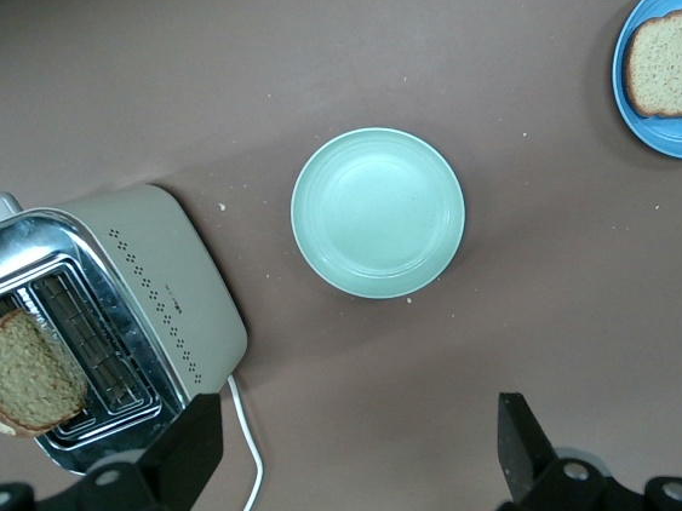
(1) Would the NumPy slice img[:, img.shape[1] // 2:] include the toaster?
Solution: No.
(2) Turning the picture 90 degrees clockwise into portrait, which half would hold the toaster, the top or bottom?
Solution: Top.
